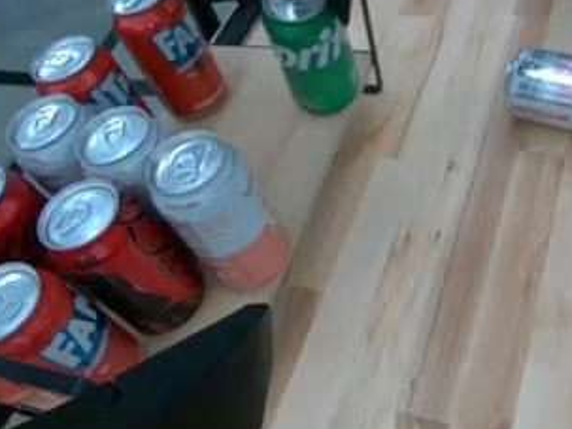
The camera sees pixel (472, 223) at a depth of 51.5 centimetres.
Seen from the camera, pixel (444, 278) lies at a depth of 49.4 centimetres.
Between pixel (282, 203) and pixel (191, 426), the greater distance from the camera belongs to pixel (282, 203).
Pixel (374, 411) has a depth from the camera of 45.1 centimetres.
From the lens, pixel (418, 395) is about 44.7 centimetres away.
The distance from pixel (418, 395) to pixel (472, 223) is 15.8 centimetres.
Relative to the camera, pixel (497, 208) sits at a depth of 51.5 centimetres.
